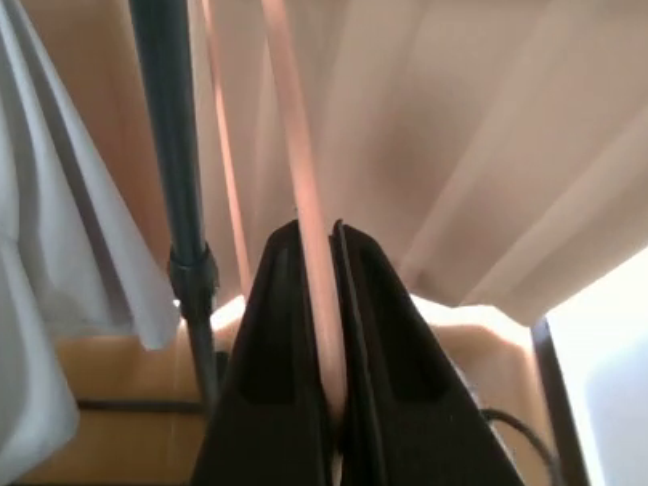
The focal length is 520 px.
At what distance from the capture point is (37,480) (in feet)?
2.926

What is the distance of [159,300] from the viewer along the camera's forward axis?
636 millimetres

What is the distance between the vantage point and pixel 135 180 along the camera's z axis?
0.641 meters

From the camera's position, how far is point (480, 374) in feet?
3.820

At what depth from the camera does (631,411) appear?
3.103ft

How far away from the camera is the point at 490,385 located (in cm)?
115.4

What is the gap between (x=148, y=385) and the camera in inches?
39.61

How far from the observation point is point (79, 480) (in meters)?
0.910

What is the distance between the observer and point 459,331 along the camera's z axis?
1207 mm
